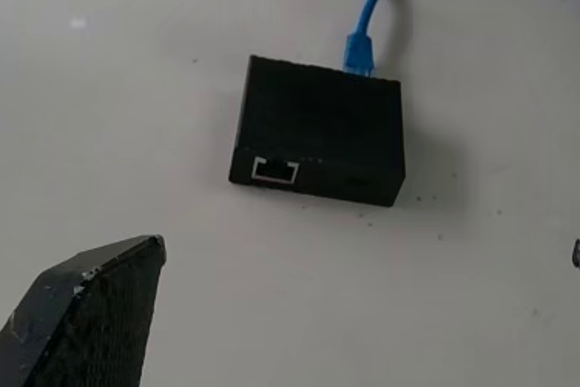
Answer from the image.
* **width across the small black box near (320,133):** 5.5 cm
